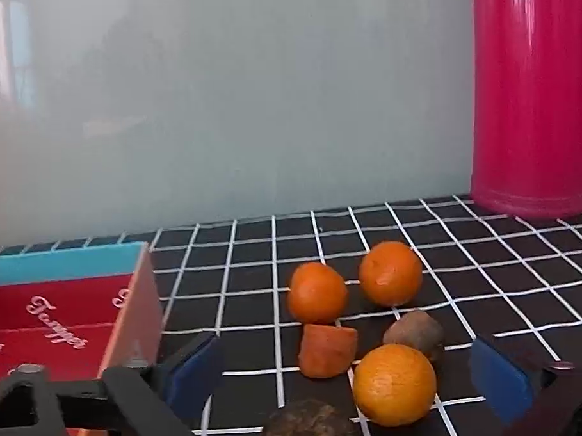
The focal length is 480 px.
Does the orange located at (396, 379) measure less than 9 cm from side to side?
A: No
B: Yes
Answer: B
Distance, the orange located at (396, 379) to the tall pink thermos jug located at (538, 61)?
A: 48.7 cm
B: 69.5 cm
C: 34.1 cm
D: 99.2 cm
Answer: C
